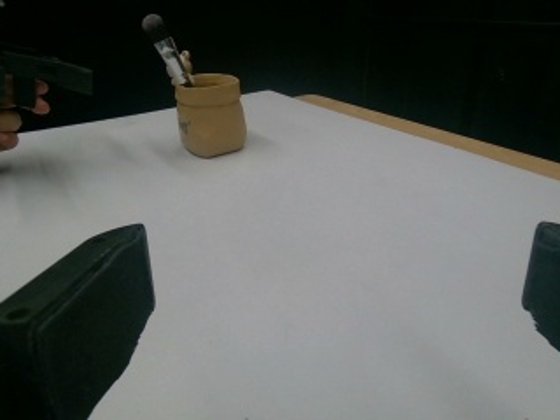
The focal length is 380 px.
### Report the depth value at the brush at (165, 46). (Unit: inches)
about 15.9 in

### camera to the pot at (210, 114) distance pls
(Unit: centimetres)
about 41.0 cm

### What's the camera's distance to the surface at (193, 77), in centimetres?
about 44.1 cm

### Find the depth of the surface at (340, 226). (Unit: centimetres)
about 29.8 cm

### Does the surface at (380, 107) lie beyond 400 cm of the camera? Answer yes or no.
no

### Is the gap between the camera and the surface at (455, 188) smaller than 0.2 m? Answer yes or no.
no

